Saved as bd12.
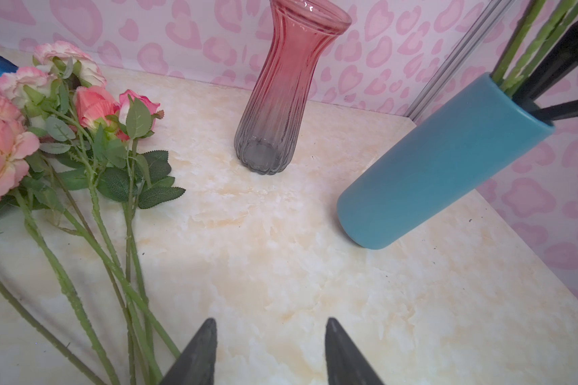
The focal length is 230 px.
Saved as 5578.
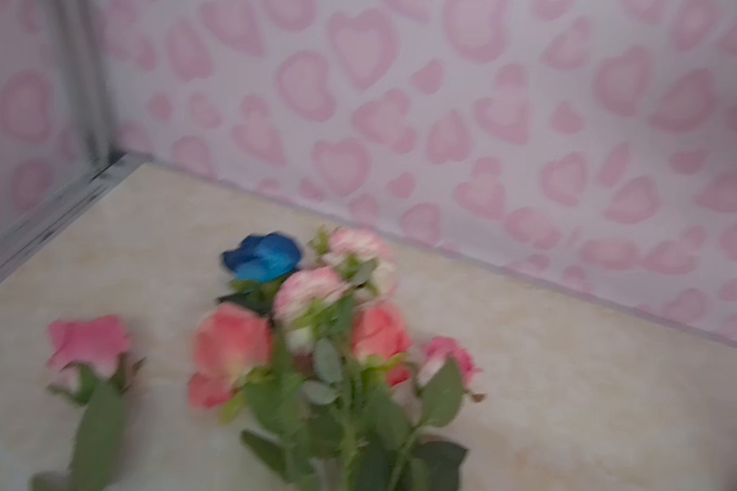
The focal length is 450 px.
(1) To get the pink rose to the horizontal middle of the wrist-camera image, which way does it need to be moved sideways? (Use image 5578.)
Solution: Right.
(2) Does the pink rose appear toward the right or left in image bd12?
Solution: Left.
